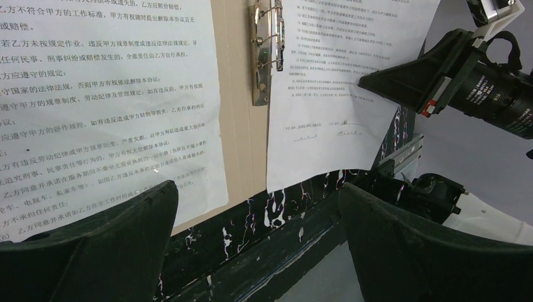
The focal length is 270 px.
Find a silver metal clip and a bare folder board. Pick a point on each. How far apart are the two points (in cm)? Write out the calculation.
Silver metal clip: pixel (267, 24), depth ~ 27.0 cm
Bare folder board: pixel (243, 117), depth ~ 28.5 cm
Difference across the image ~ 9.4 cm
Depth difference = 28.5 - 27.0 = 1.5 cm
Distance = sqrt(difference across the image**2 + depth difference**2) = sqrt(9.4**2 + 1.5**2) = 9.5 cm
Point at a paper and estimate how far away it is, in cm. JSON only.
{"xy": [110, 97], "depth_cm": 19.5}
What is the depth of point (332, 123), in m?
0.407
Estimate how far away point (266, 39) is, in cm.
27.3
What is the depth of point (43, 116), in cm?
17.1
